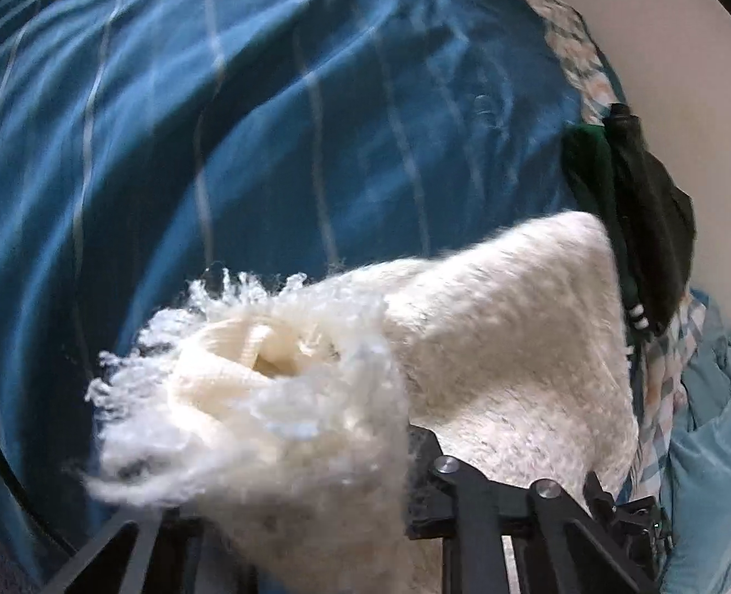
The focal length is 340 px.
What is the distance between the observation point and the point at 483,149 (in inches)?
11.43

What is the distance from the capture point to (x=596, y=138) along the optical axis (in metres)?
0.383

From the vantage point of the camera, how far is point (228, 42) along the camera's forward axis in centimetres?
16.2

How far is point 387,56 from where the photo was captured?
238 millimetres

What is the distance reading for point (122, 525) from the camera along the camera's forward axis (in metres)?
0.051

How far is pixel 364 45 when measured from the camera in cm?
22.6

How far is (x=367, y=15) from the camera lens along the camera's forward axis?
236 mm

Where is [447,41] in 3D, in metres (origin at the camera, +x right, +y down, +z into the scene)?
(0.094, -0.283, 0.295)

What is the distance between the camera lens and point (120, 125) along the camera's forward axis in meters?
0.128

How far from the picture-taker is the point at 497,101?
327 millimetres
